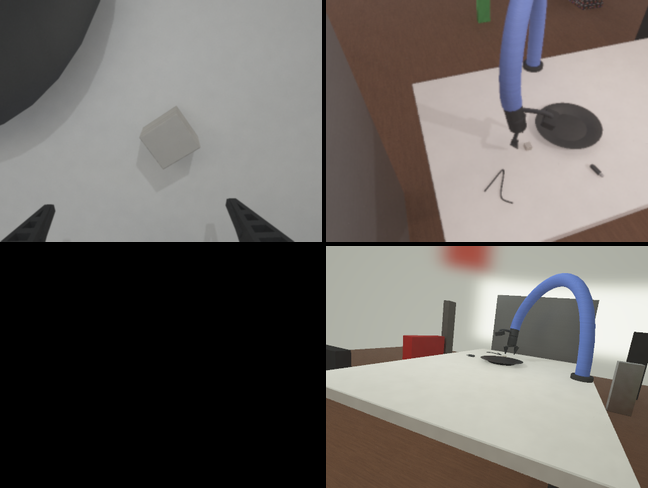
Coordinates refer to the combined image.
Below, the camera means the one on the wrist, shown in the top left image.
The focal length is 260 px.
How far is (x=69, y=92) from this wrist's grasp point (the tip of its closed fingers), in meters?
0.069

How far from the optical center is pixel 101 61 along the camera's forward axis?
5.12 inches

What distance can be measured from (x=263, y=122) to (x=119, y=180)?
0.084m

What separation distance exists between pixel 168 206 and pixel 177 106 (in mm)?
60

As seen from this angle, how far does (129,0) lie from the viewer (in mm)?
121

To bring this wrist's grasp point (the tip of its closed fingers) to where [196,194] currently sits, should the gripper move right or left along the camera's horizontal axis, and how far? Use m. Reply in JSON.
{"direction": "right", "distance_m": 0.030}

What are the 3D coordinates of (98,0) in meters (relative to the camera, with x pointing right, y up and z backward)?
(-0.026, 0.050, -0.105)

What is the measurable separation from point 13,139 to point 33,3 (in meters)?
0.077

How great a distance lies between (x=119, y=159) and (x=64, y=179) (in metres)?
0.037

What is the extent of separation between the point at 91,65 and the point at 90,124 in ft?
0.104

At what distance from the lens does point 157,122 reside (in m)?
0.127

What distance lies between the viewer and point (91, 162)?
14.7cm

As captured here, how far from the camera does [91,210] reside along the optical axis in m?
0.156

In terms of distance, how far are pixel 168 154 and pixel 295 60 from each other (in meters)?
0.074

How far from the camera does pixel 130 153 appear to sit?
144 mm

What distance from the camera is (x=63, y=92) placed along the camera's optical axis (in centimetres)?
13.6

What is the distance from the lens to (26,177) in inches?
6.00

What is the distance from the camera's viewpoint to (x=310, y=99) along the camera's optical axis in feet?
0.428

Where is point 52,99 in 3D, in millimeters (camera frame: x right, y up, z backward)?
(-60, 12, -137)

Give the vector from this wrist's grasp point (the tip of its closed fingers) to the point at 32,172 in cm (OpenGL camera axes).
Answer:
(-6.8, 0.8, -3.0)

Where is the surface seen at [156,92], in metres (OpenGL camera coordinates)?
(-0.003, 0.015, -0.133)
